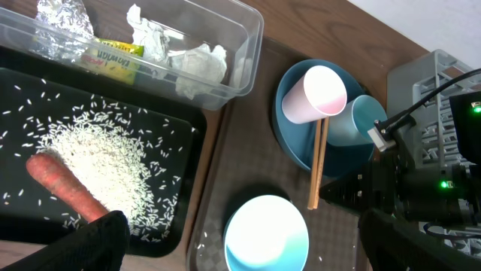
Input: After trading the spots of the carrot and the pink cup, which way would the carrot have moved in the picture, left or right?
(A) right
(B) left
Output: (A) right
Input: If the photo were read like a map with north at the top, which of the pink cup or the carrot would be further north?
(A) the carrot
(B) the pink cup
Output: (B) the pink cup
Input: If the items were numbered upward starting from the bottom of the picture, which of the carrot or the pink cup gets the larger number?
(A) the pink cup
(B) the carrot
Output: (A) the pink cup
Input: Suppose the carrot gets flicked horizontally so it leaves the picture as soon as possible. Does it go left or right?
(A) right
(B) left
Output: (B) left
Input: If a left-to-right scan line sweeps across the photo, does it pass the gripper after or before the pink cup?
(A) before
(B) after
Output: (A) before
